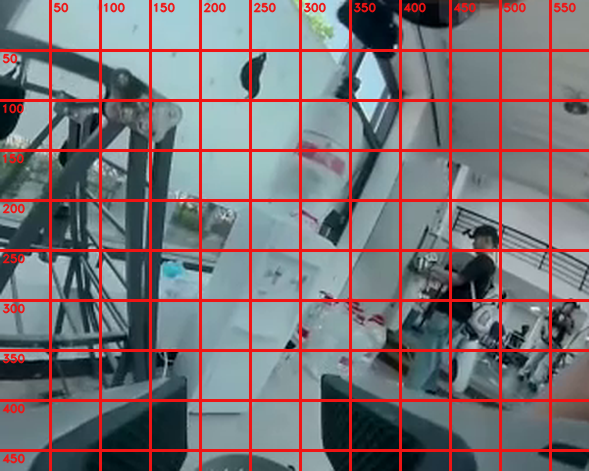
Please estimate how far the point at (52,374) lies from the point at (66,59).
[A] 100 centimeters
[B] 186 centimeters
A
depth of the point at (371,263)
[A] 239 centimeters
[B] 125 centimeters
A
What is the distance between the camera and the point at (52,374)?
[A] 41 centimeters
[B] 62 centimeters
B
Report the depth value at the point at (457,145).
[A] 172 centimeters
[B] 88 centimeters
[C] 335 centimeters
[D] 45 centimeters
C
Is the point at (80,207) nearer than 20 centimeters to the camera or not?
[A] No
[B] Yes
A
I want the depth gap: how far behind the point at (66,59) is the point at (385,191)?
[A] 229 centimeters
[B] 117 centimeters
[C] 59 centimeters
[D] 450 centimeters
A
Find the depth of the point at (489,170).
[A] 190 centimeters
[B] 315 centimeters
B
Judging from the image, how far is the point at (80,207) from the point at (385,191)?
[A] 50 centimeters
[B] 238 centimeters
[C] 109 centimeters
B
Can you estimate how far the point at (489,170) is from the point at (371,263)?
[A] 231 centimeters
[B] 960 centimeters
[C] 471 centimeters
A
